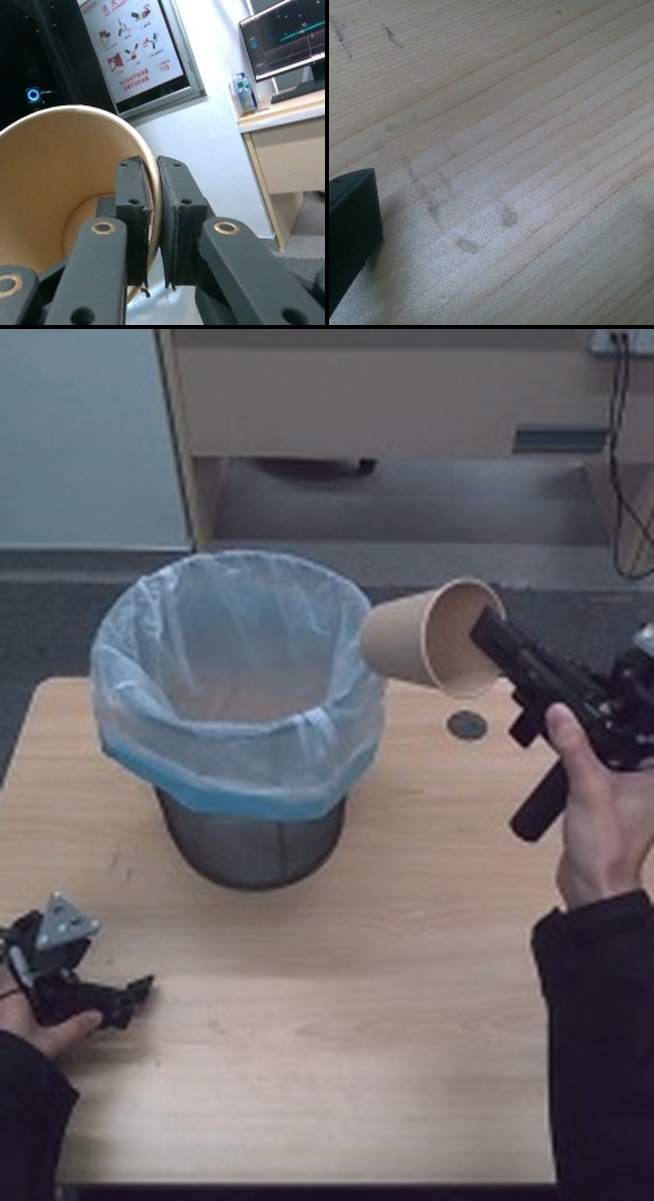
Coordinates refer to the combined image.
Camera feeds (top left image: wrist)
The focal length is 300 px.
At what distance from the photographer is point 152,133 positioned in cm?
175.8

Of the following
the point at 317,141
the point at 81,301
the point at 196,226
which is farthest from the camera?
the point at 317,141

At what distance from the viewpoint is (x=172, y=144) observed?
5.628 ft

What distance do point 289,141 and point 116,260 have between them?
1485 mm

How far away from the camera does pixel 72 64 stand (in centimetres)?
158.1

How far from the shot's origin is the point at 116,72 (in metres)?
1.691

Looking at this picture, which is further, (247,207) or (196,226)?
(247,207)

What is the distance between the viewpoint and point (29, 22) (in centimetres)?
151.6

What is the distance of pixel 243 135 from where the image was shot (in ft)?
4.946

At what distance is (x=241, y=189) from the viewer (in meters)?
1.620

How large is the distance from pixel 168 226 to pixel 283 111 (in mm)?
1434

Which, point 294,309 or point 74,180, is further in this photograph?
point 74,180

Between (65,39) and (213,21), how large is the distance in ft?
2.543

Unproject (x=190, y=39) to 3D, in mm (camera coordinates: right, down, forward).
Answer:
(129, -591, 1444)

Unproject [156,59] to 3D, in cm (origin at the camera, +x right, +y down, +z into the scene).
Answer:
(-3.5, -54.0, 154.2)

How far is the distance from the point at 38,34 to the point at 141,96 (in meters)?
0.658

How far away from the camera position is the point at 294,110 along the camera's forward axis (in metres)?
1.352
